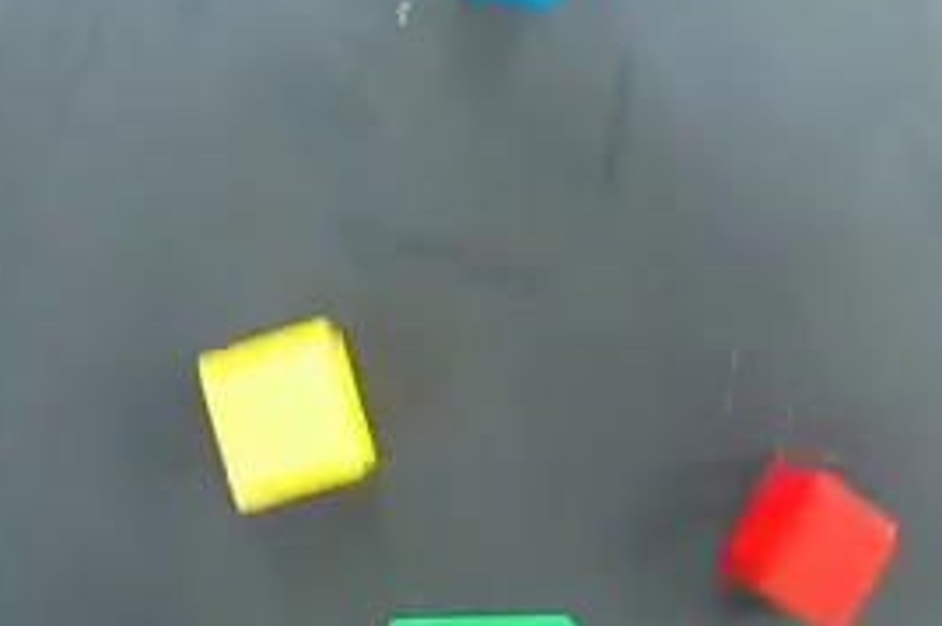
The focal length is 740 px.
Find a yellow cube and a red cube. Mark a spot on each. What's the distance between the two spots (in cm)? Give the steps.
Yellow cube: at (285, 407), depth ≈ 15.5 cm
Red cube: at (807, 547), depth ≈ 16.4 cm
Gap in the image plane ≈ 12.5 cm
Depth gap = 16.4 − 15.5 = 0.9 cm
Distance = √(gap in the image plane² + depth gap²) = √(12.5² + 0.9²) = 12.5 cm
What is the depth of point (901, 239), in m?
0.196
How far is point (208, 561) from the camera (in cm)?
18.3
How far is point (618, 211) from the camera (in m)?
0.189
